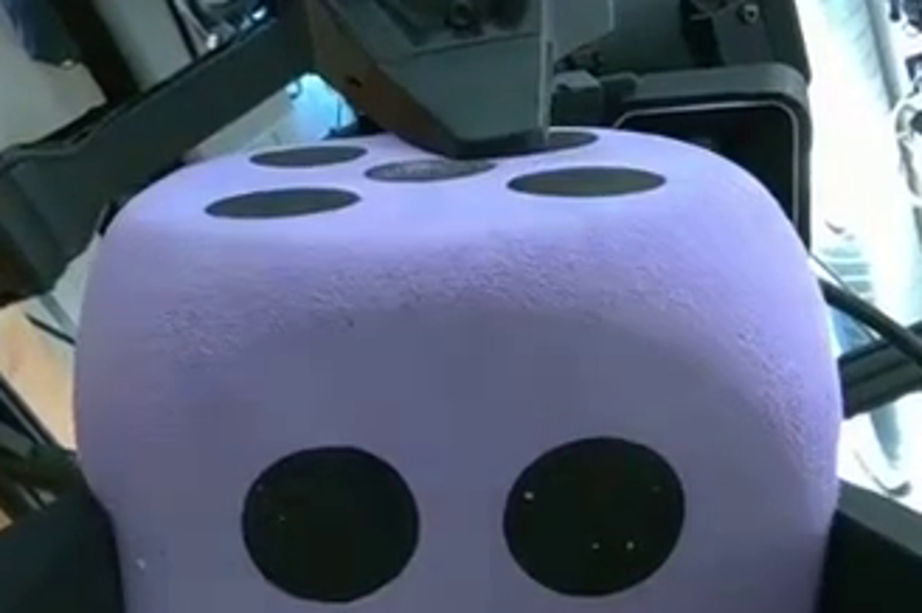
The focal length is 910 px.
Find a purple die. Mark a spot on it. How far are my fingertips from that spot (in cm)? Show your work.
Where the fingertips would meet: at (446, 488), depth ≈ 11.0 cm
Purple die: at (462, 395), depth ≈ 7.9 cm
Ahead = object depth - fingertip depth = 7.9 - 11.0 = -3.1 cm
Right of the fingertips ≈ -0.1 cm
Down from the fingertips ≈ -1.3 cm
Straight-line distance = √(ahead² + right² + down²) = √((-3.1)² + (-0.1)² + (-1.3)²) = 3.4 cm
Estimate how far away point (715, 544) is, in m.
0.08
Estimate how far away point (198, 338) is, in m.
0.08
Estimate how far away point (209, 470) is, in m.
0.08
